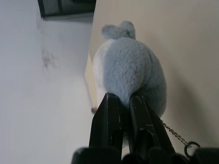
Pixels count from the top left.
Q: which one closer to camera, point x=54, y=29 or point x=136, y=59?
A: Point x=136, y=59 is closer.
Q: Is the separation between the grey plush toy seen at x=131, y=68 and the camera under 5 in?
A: yep
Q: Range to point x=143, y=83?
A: It's about 3.5 in away.
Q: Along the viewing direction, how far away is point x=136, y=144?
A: 2.6 in or so.
